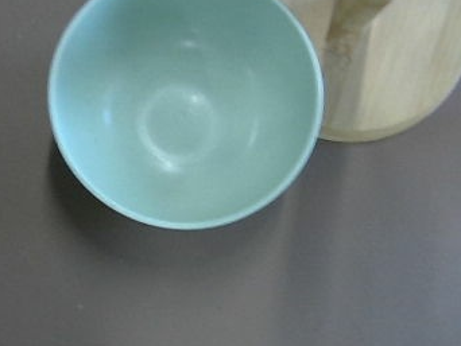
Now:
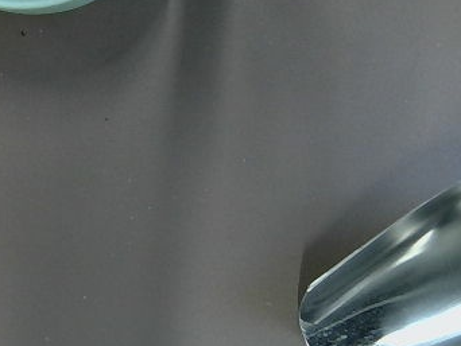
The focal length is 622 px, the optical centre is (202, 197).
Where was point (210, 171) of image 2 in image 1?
out of view
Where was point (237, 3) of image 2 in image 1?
[346, 206]
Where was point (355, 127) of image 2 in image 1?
[447, 327]
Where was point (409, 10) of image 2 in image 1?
out of view
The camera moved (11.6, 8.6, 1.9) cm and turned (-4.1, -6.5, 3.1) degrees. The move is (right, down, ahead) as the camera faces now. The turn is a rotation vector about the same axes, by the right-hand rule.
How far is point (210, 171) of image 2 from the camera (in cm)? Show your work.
Same point in image 1: out of view, so can't triangulate
Estimated depth: about 36.5 cm
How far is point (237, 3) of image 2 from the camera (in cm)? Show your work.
Same point in image 1: (346, 206)
Lens distortion: small
Without the rotation = (346, 206) rotated by (4.1, 6.5, -3.1) degrees = (422, 151)
Parallax in x = 422 - 237 = 185 px
Pixels from centre = 422 - 202 = 220 px
Depth = (focal length * move right - pixels from centre * move ahead) / parallax = (622 * 11.6 - 220 * 1.9) / 185 = (7215.2 - 418) / 185 = 6797.2 / 185 = 36.7 cm
